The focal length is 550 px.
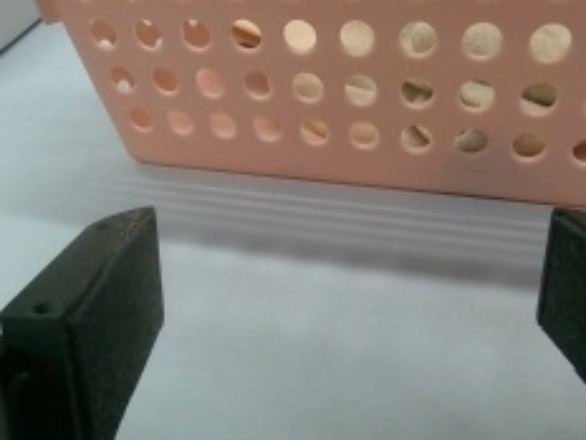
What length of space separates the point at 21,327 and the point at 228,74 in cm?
10.4

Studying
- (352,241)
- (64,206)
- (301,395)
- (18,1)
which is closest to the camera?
(301,395)

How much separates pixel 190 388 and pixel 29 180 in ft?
0.373

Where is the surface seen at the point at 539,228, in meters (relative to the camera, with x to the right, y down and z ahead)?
(0.070, 0.003, 0.154)

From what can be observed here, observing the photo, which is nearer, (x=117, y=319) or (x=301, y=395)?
(x=117, y=319)

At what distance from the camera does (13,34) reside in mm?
285

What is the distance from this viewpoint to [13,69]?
26.8cm

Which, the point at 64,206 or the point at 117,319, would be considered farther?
the point at 64,206

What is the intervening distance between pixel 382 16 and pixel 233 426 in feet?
0.332

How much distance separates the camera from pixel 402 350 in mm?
134

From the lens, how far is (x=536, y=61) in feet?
0.410

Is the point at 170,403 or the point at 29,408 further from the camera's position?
the point at 170,403

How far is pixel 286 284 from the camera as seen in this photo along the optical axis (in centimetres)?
15.3

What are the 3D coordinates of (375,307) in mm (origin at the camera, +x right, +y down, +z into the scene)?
(22, 23, 143)

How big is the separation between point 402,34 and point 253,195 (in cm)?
7.3

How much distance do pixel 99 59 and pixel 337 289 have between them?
0.098m

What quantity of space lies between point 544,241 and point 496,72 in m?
0.051

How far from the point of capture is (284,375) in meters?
0.133

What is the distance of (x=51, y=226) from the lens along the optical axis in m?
0.183

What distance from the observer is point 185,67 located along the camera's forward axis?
0.157 m

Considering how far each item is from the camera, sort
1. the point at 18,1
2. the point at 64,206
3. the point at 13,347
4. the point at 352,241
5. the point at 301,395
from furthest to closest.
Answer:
the point at 18,1 > the point at 64,206 > the point at 352,241 > the point at 301,395 > the point at 13,347

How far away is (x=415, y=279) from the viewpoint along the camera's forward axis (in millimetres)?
148

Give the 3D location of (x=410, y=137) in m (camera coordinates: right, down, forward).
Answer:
(0.033, -0.023, 0.154)
